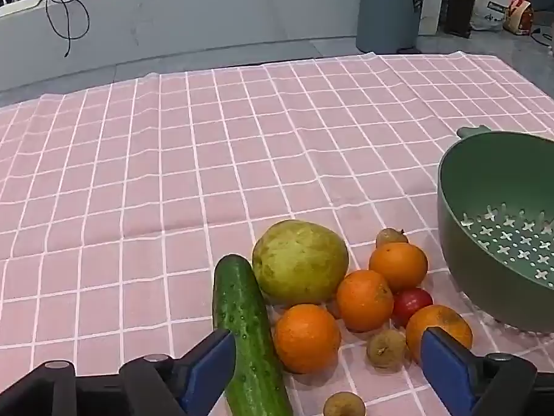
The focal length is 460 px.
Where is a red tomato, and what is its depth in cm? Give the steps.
Position in the image: (408, 301)
Opposite edges: (392, 316), (424, 290)
Size in the image = sqrt((424 - 392)^2 + (316 - 290)^2) = 41 px
True size ≈ 3.1 cm
Depth = focal length * true size / size in the image = 460 * 3.1 / 41 = 34.8 cm
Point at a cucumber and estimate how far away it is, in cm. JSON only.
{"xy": [256, 392], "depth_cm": 25.7}
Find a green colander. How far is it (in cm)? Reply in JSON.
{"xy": [546, 241], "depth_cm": 41.4}
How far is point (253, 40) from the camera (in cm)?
172.9
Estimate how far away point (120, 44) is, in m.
1.537
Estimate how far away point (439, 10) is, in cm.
190.9
